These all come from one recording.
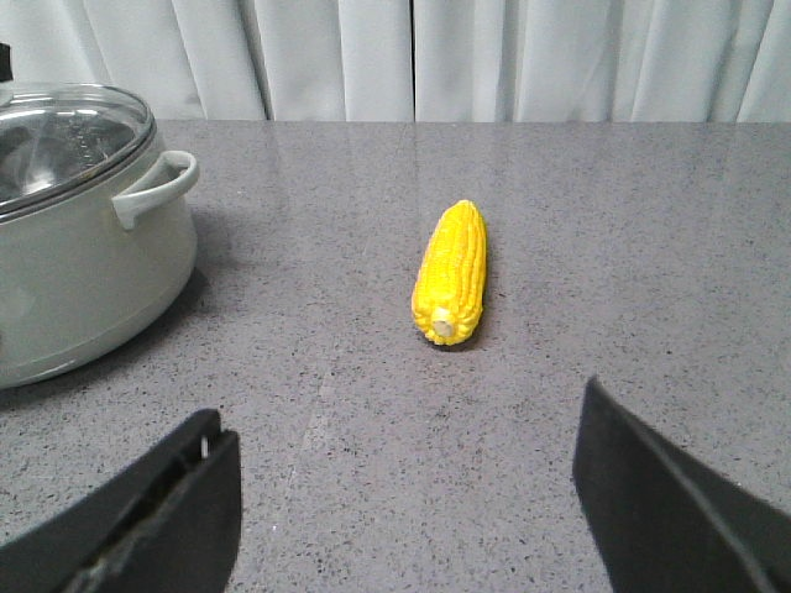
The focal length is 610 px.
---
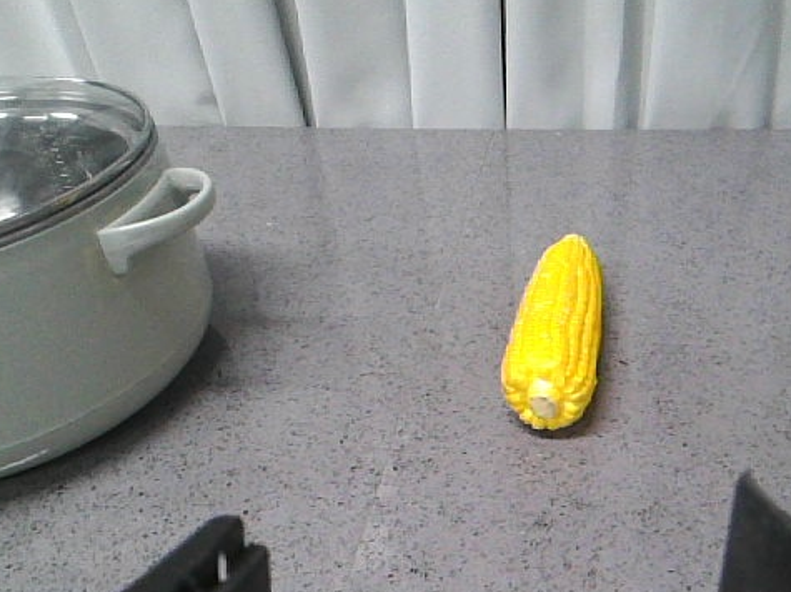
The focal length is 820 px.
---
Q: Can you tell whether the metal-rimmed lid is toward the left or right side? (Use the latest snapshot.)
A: left
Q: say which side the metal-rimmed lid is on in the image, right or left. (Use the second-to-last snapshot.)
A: left
